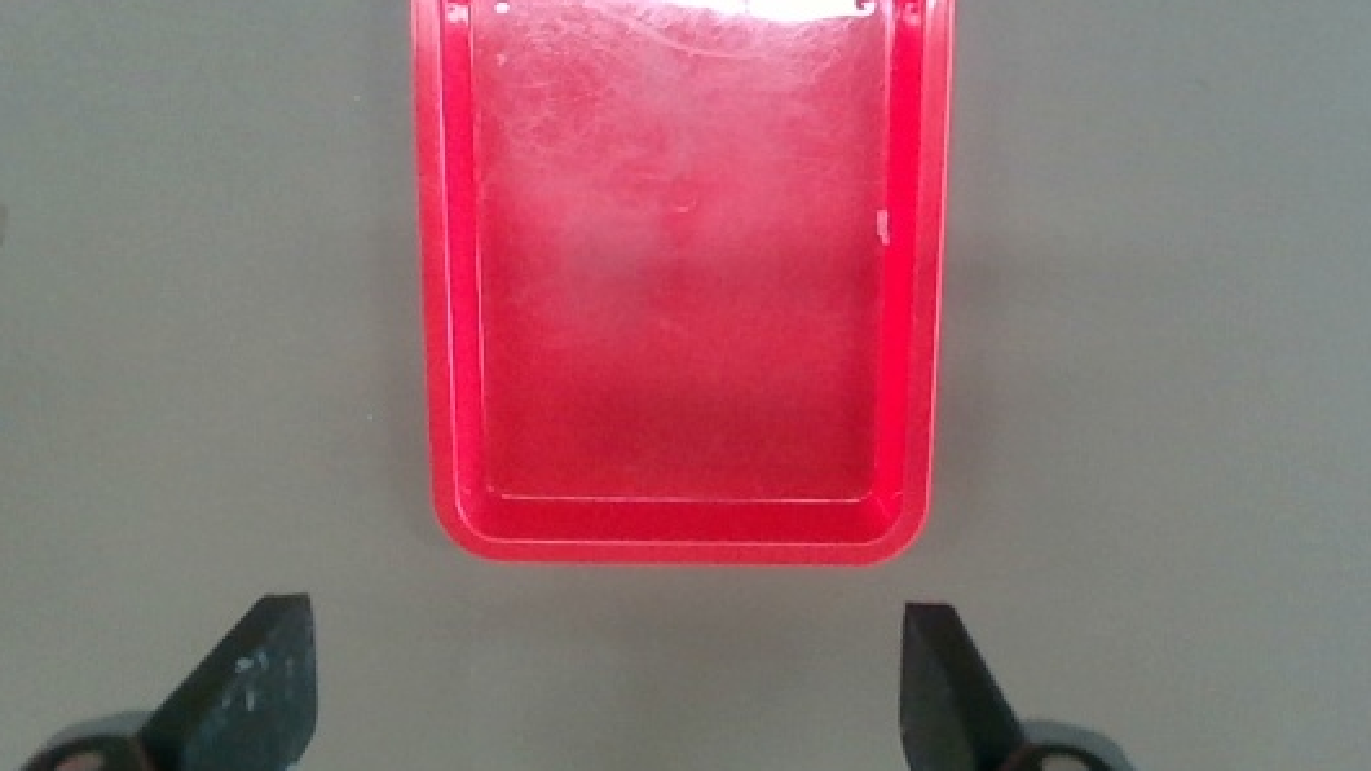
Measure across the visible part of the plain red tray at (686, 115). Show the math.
Real size ≈ 26.7 cm
Edges: (422, 241), (940, 241)
Apparent size = 940 - 422 = 518 px
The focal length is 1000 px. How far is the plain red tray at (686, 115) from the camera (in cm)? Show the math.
Distance from the camera = focal length · real size / apparent size = 1000 · 26.7 / 518 = 51.5 cm
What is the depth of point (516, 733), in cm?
59.7
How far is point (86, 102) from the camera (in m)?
0.533
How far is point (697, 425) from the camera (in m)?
0.558
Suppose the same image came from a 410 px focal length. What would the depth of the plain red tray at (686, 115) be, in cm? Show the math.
Distance from the camera = focal length · real size / apparent size = 410 · 26.7 / 518 = 21.1 cm
